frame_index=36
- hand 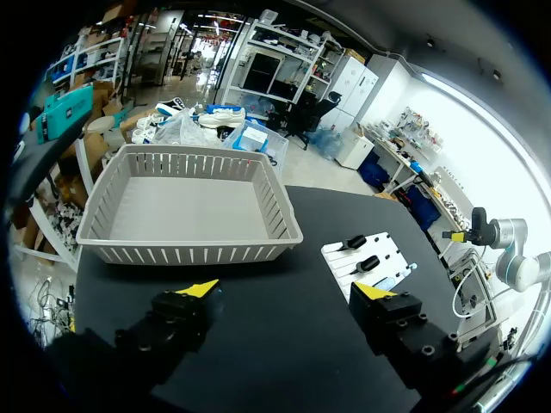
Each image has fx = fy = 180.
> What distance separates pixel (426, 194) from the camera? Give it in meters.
About 2.26 m.
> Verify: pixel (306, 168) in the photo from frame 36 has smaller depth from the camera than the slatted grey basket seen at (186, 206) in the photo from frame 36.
No.
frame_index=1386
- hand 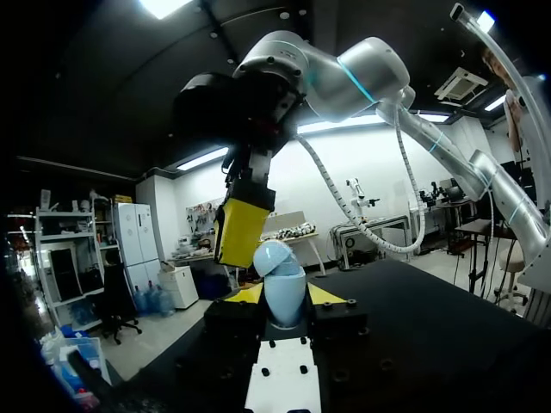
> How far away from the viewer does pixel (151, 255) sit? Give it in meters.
About 2.64 m.
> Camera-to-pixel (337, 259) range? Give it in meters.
About 2.71 m.
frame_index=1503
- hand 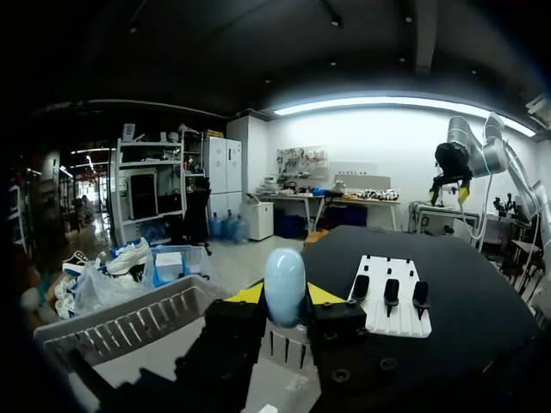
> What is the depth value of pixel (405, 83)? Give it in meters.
About 2.03 m.
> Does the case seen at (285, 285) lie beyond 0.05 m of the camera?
Yes.
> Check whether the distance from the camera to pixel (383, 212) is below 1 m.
No.
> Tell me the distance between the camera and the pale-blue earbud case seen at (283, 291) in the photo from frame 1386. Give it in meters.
About 0.09 m.
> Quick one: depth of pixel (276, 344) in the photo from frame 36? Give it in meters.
About 0.22 m.
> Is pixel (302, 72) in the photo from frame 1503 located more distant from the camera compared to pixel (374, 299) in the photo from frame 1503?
Yes.
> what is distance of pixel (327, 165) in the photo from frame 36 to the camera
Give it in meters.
About 2.70 m.
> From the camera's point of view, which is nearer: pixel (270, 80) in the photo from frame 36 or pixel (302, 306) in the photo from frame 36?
Pixel (302, 306) in the photo from frame 36.
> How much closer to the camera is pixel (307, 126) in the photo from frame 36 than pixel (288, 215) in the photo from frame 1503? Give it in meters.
1.13 m.
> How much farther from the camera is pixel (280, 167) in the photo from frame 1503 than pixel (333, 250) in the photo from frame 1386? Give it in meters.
0.95 m.
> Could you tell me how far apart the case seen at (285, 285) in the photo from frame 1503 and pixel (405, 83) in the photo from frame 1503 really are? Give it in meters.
About 3.69 m.
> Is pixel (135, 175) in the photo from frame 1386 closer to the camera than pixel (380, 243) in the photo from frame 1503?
No.
